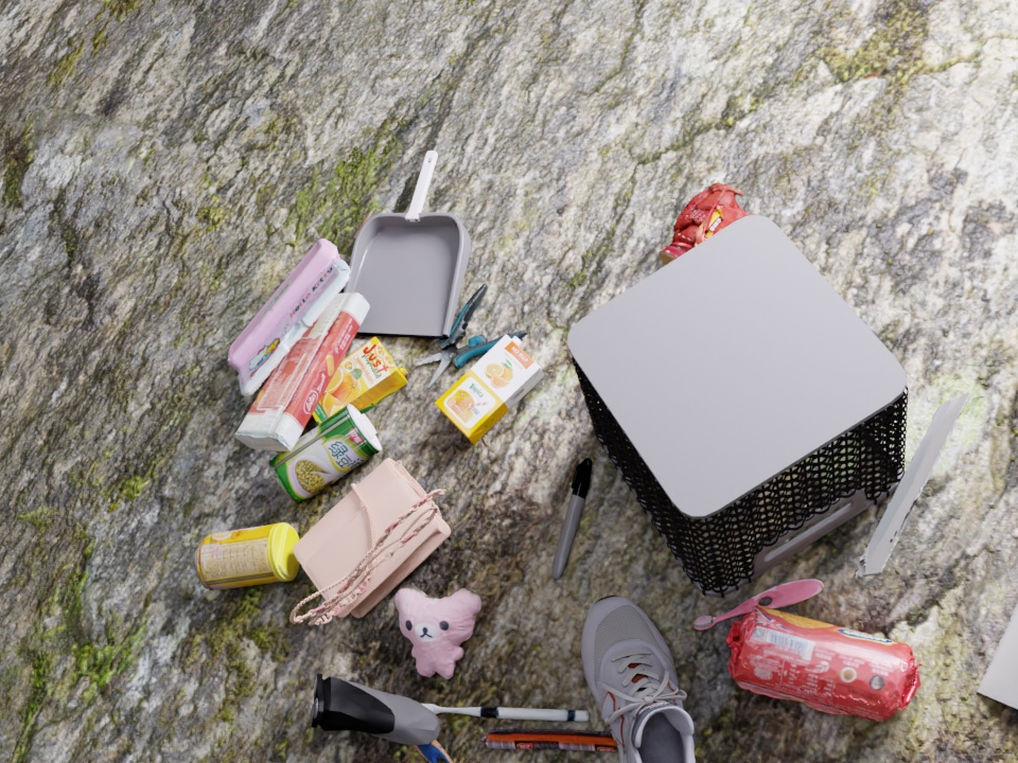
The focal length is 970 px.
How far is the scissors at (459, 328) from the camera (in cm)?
119.2
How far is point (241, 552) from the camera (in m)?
1.093
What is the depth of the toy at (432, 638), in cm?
103.9
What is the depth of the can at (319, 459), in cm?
115.2
